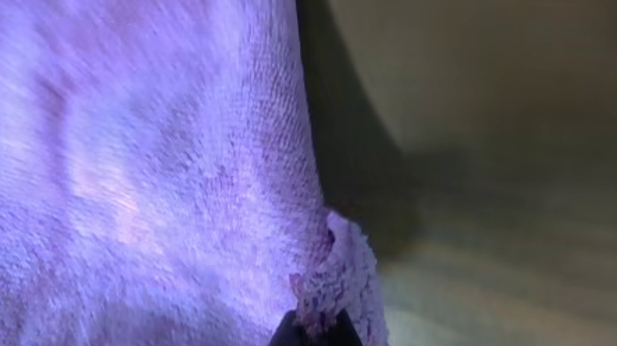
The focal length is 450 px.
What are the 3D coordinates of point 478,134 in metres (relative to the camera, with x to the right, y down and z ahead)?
(0.051, -0.011, 0.135)

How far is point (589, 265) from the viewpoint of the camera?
133mm

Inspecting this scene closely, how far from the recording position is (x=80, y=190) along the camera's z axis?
0.152 metres

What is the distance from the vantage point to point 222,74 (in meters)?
0.139

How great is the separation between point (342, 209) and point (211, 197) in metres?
0.041

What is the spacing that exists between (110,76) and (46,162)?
0.124ft

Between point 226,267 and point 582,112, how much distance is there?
0.116 metres

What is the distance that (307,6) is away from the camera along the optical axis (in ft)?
0.464

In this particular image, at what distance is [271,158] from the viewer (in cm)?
13.3

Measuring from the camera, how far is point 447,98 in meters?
0.136

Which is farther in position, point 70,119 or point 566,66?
point 70,119

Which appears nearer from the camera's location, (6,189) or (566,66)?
(566,66)

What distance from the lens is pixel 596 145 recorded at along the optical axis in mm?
130

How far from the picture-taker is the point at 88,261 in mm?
152

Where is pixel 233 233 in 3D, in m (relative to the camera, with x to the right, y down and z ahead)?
(-0.023, 0.019, 0.140)

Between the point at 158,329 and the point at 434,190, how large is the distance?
0.099m
